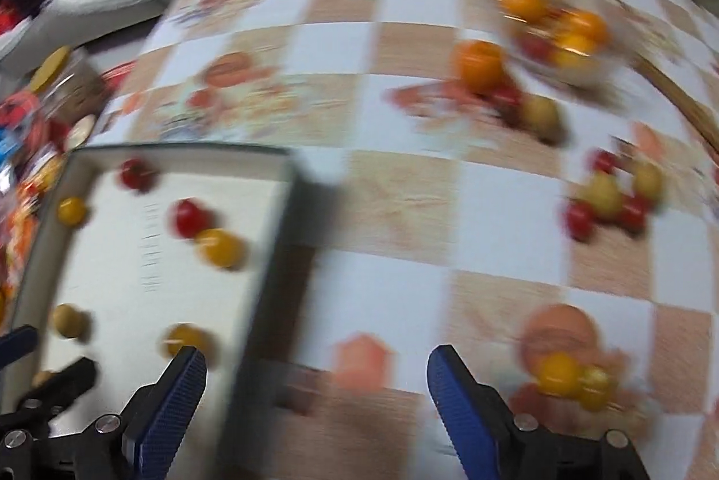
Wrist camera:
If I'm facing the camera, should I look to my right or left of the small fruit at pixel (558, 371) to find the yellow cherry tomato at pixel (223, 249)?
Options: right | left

right

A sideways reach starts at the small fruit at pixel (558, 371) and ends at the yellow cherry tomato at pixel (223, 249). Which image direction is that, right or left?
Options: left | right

left

